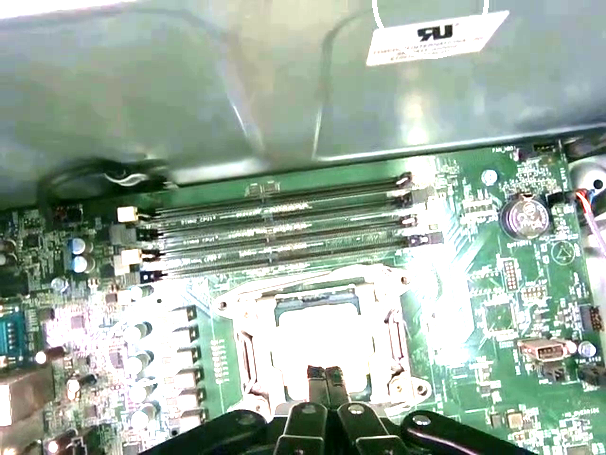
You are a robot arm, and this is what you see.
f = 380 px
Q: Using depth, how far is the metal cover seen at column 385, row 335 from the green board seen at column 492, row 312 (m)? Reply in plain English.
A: distance from the metal cover seen at column 385, row 335 to the green board seen at column 492, row 312 is roughly 0.058 m
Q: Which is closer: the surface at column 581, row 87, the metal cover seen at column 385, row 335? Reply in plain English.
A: Measured from the camera, the closer of the surface at column 581, row 87 and the metal cover seen at column 385, row 335 is the surface at column 581, row 87.
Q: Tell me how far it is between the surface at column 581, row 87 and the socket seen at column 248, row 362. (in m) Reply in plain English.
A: A string stretched from the surface at column 581, row 87 to the socket seen at column 248, row 362 would measure 0.181 m.
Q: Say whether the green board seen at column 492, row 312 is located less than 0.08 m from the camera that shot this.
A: No.
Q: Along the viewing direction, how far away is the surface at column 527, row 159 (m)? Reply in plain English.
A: The range from the camera to the surface at column 527, row 159 is 0.197 m.
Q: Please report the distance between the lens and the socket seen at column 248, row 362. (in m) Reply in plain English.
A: From where the picture was taken, the socket seen at column 248, row 362 is about 0.184 m away.
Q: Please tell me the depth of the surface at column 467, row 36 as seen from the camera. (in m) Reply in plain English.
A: The surface at column 467, row 36 sits 0.089 m from the camera.
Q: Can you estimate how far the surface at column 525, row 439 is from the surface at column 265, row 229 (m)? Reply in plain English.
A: The direct distance between the surface at column 265, row 229 and the surface at column 525, row 439 works out to 0.169 m.
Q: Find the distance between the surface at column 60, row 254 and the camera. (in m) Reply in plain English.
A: In camera coordinates, the surface at column 60, row 254 has a depth of 0.192 m.
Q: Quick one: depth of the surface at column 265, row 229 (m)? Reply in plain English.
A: The distance from the camera to the surface at column 265, row 229 comes out to 0.192 m.
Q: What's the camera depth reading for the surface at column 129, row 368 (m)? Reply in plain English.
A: By my estimate, the surface at column 129, row 368 is 0.180 m from the camera.
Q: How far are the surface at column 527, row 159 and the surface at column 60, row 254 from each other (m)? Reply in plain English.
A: The surface at column 527, row 159 and the surface at column 60, row 254 are 0.251 m apart.
